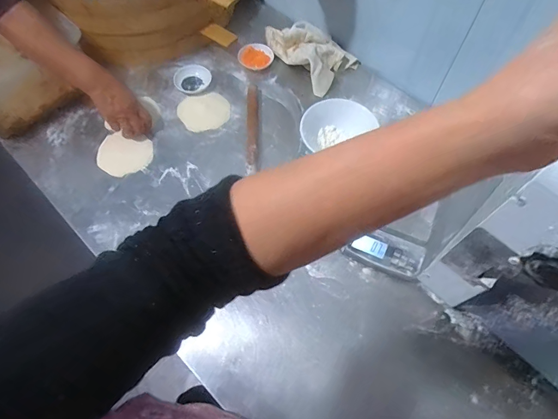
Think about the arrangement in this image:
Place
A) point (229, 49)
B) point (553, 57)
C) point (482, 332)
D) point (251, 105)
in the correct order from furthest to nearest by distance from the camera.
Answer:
point (229, 49)
point (251, 105)
point (482, 332)
point (553, 57)

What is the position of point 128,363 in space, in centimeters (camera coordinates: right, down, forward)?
(-9.8, 10.0, 24.2)

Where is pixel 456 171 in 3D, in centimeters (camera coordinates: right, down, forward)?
(9.3, -2.0, 19.2)

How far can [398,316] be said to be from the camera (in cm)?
69.3

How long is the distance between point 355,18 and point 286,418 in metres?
0.960

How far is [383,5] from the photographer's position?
0.916 metres

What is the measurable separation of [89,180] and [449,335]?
32.57 inches

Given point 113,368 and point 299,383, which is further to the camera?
point 299,383

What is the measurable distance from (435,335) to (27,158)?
3.212ft

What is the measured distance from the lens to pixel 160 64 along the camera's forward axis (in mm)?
1052

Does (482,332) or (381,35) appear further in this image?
(381,35)

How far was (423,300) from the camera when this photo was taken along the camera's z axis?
0.713 metres

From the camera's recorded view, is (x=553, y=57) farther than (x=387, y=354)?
No

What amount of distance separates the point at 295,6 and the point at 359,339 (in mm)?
1102

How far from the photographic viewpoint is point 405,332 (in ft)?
2.217

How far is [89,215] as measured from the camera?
0.825 metres

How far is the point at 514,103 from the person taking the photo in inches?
6.42

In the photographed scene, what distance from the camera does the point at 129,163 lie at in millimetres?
860

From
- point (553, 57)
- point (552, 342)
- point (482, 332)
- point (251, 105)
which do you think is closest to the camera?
point (553, 57)

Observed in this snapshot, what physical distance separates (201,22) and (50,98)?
451 millimetres

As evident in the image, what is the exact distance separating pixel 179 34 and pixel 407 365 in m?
0.996

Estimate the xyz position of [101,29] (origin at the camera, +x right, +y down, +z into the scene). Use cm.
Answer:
(-45.3, -45.9, 95.8)

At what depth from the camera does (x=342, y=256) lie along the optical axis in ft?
2.461
